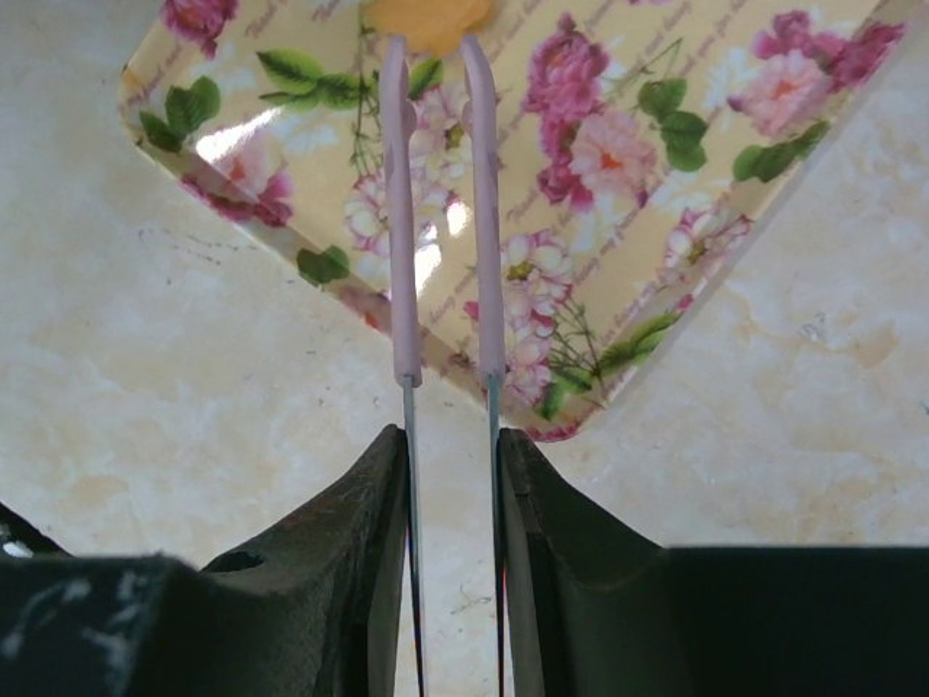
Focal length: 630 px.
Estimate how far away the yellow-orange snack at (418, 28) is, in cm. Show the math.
Physical size ≈ 3.7 cm
Opposite edges: (373, 28), (478, 28)
Apparent size = 478 − 373 = 105 px
Distance from the camera = focal length × physical size ÷ apparent size = 630 × 3.7 ÷ 105 = 22.2 cm
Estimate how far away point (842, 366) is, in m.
0.249
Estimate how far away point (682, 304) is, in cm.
22.9
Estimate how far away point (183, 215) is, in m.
0.243
